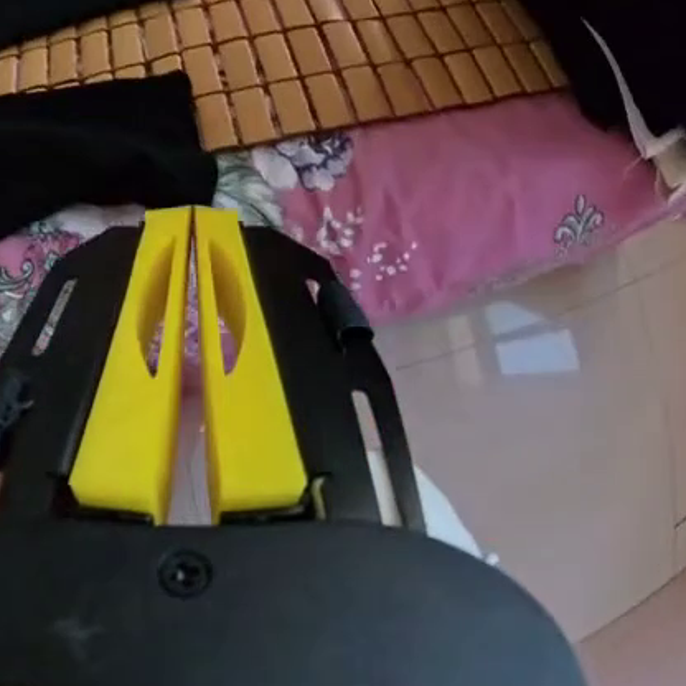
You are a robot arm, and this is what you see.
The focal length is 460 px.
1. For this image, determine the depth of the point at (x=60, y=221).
9.3 inches
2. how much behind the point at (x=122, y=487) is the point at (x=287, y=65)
8.0 inches
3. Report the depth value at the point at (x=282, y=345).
3.3 inches
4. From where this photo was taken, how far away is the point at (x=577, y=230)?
12.8 inches
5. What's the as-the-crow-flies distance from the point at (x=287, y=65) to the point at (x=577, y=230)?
9.5 inches
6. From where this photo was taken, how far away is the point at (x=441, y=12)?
11.2 inches
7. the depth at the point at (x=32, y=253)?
9.1 inches
